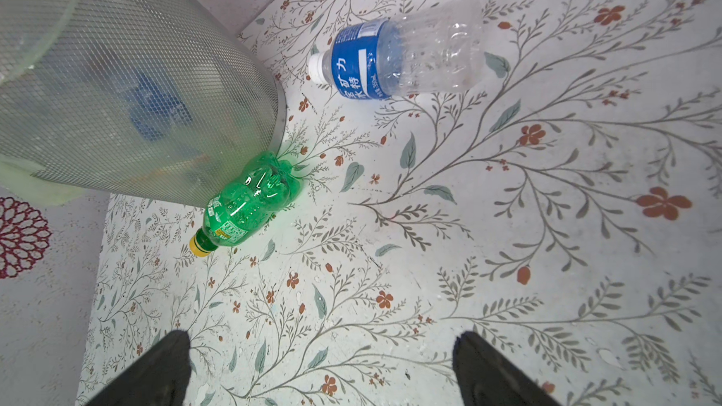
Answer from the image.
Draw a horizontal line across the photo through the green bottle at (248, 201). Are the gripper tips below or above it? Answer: below
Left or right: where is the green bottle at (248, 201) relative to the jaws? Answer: left
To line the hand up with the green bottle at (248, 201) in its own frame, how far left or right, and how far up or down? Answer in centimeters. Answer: left: 8.2 centimeters, down: 5.3 centimeters
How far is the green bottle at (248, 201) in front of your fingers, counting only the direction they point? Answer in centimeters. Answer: 19.5 centimeters
